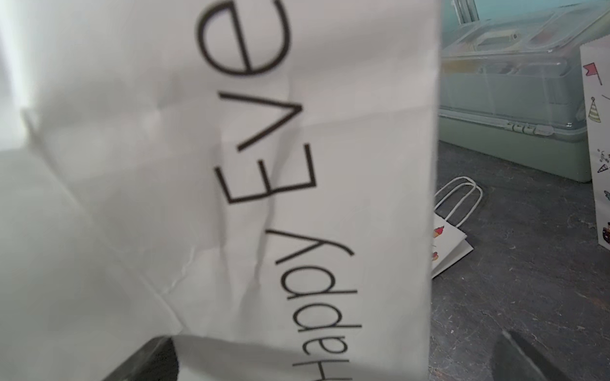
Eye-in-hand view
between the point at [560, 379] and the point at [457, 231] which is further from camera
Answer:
point at [457, 231]
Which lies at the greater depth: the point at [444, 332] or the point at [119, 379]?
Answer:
point at [444, 332]
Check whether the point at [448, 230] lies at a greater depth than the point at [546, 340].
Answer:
Yes
